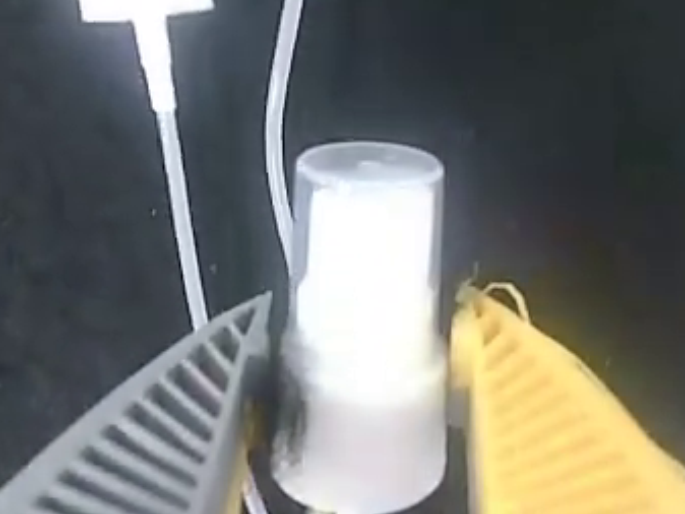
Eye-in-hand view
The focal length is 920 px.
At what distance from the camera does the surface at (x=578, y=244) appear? Depth: 20.6 centimetres.
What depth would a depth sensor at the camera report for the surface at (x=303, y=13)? That's 19.7 centimetres.
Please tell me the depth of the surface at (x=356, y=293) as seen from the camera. Somewhere near 11.7 centimetres.
